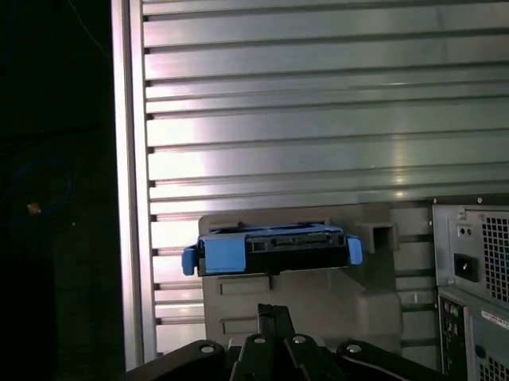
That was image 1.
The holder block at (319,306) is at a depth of 352 millimeters.
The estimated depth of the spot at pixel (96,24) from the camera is 1184 millimeters.
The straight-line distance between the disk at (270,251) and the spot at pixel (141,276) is 217 millimeters.
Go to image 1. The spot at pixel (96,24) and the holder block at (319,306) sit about 1322 millimeters from each other.
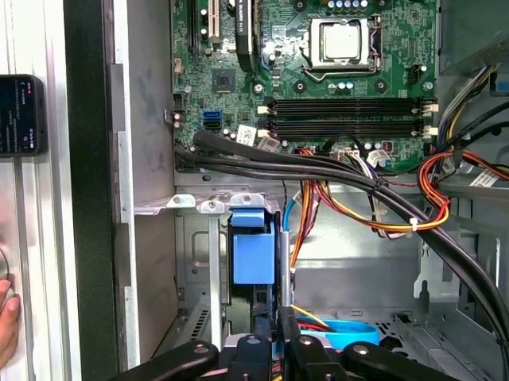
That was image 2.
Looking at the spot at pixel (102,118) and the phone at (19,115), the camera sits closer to the spot at pixel (102,118).
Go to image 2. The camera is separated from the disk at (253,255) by 165 millimeters.
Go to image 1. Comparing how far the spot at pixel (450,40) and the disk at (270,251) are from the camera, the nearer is the disk at (270,251).
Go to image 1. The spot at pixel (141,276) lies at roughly 361 millimeters from the camera.
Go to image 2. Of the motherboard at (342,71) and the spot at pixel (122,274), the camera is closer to the spot at pixel (122,274).
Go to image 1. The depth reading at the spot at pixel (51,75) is 1179 millimeters.
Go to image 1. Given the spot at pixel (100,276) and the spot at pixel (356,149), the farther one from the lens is the spot at pixel (100,276).
